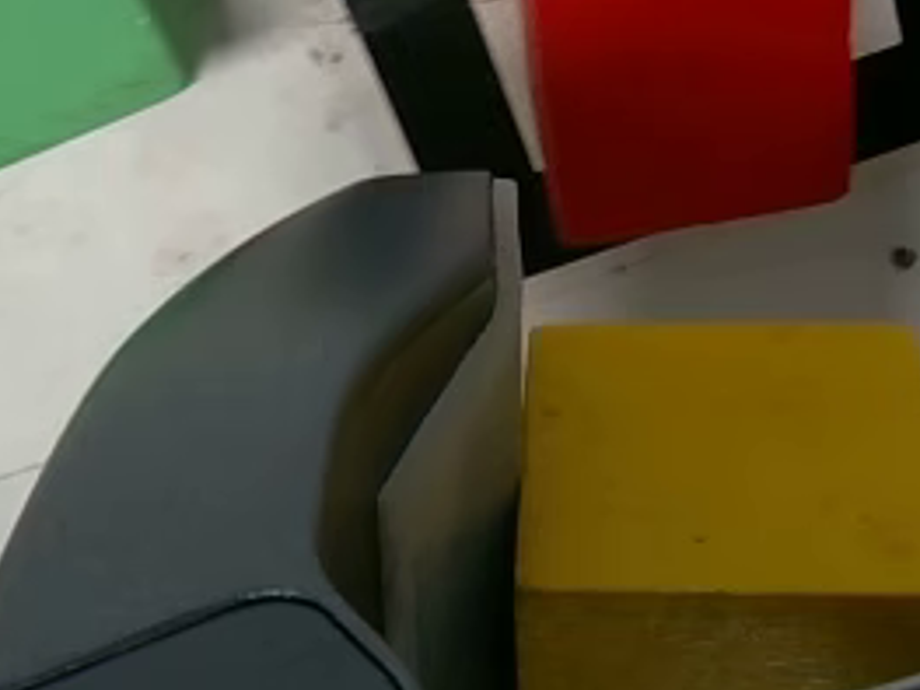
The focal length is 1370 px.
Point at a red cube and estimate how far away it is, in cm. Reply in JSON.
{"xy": [683, 33], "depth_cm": 17.1}
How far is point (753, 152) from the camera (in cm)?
18.1
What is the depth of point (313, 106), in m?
0.214
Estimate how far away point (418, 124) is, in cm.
21.7
